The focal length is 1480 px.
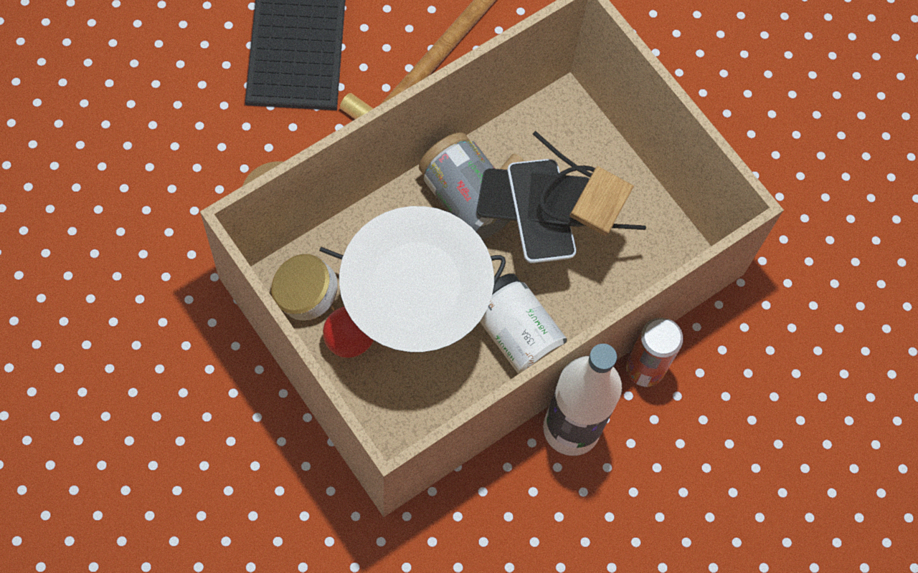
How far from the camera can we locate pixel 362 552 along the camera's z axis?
188.9 centimetres

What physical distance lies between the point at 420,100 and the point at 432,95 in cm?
1.9

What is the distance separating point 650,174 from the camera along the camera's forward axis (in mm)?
2098

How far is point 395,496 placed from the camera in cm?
183.9

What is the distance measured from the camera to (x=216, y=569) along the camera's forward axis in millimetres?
1873

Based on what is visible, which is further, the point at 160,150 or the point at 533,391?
the point at 160,150

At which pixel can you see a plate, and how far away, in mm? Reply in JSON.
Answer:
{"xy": [416, 278], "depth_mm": 1874}

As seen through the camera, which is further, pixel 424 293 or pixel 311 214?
pixel 311 214

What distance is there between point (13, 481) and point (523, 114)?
2.811 ft

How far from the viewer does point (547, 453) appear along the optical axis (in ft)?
6.39

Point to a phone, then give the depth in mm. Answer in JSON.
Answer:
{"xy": [555, 197], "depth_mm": 1954}

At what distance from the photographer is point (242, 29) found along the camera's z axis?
2.15 metres

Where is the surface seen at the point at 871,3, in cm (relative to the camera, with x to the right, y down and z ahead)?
(61.7, -42.5, 222.1)

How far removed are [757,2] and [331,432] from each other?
36.21 inches

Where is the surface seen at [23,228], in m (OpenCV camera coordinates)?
(-0.595, -0.080, 2.026)

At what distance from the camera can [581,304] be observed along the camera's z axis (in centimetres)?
202.2

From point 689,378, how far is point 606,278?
0.18 meters

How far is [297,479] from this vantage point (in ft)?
6.30
